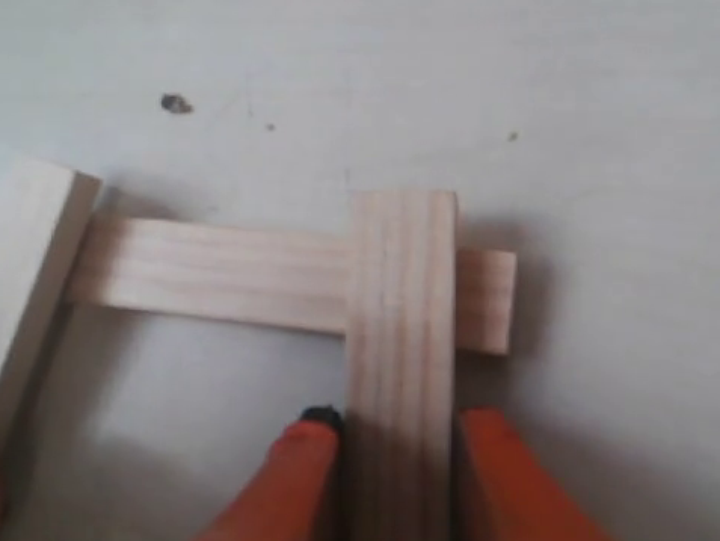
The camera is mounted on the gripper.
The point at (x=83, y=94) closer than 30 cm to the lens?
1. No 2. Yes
2.
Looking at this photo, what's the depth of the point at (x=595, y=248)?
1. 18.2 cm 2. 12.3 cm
2.
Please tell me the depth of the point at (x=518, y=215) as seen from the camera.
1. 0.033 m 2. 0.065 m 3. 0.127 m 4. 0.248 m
3.
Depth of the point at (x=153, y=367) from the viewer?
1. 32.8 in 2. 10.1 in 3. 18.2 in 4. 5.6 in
4.
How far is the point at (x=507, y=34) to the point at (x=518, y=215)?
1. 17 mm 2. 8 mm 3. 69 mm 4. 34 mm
4.
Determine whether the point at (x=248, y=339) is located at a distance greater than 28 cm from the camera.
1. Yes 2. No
2.
